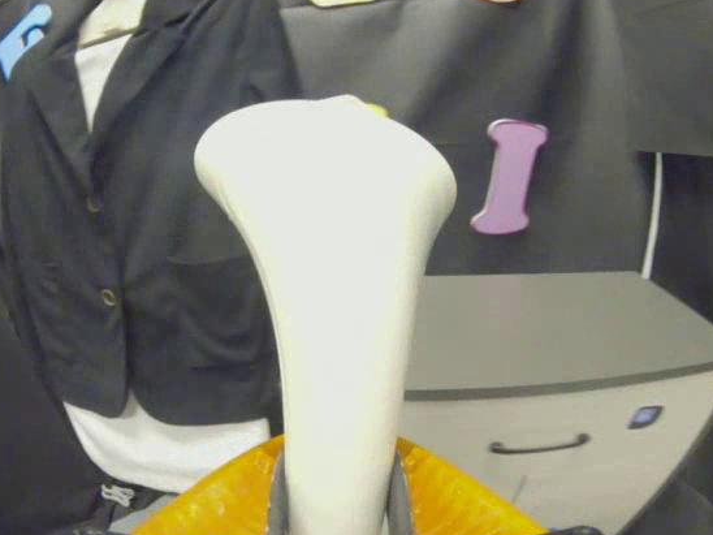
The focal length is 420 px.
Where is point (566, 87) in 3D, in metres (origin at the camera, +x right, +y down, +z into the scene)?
(0.479, -0.466, 0.780)

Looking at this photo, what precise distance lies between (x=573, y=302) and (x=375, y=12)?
29.96 inches

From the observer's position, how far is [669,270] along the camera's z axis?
0.745m

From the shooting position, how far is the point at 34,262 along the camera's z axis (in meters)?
0.424

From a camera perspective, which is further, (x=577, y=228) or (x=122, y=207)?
(x=577, y=228)

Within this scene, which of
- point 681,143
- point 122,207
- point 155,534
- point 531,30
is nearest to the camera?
point 155,534

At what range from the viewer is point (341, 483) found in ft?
0.336

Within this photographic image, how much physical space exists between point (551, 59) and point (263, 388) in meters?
0.943

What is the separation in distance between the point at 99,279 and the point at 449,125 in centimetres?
73.6

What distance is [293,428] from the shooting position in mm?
115

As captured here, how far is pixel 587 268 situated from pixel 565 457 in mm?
645

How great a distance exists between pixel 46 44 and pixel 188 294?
0.457 meters

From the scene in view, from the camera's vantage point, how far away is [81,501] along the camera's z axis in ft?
3.109

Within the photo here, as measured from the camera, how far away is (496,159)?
0.855m

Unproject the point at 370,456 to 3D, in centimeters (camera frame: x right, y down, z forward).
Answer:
(0.4, 6.1, 10.8)

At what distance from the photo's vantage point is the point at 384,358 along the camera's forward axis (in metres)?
0.120

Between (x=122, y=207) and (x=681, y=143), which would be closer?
(x=122, y=207)

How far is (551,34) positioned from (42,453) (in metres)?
1.887

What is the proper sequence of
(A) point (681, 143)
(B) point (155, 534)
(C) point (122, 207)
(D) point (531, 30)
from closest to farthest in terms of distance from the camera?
(B) point (155, 534) → (C) point (122, 207) → (A) point (681, 143) → (D) point (531, 30)

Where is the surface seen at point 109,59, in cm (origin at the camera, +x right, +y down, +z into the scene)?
(-31.0, -30.5, 39.8)

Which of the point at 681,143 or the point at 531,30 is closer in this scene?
the point at 681,143

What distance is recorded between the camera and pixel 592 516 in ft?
1.442

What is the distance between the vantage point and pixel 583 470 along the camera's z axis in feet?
1.323
